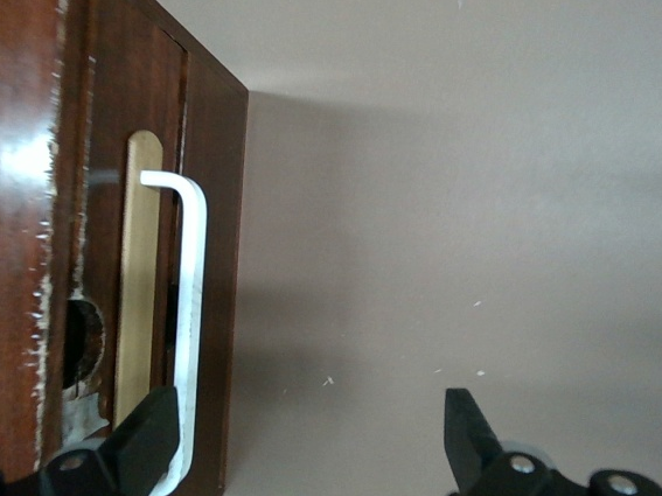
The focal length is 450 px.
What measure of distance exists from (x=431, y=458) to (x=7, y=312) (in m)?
0.311

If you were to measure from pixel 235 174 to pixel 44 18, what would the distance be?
0.193 m

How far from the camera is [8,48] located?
0.175 meters

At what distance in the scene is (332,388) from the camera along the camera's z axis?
37.3 cm

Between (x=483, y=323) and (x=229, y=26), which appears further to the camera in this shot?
(x=229, y=26)

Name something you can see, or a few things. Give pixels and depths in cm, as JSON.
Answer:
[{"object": "handle", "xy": [189, 294], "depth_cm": 22.6}]

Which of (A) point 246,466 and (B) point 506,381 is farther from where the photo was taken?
(A) point 246,466

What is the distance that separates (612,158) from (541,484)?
1.027ft

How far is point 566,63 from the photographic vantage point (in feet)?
1.111

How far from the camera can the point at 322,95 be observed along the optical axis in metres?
0.370

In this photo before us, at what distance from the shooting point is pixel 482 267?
35.2 centimetres

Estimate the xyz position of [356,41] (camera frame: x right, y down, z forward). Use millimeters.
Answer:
(21, -168, 364)

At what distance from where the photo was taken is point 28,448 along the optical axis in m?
0.179

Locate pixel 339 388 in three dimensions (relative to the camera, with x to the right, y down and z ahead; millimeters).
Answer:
(7, 115, 372)

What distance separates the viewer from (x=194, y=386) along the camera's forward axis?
0.237m

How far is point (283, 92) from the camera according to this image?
14.76 inches

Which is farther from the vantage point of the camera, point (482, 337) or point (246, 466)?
point (246, 466)

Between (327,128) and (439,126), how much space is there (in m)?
0.090
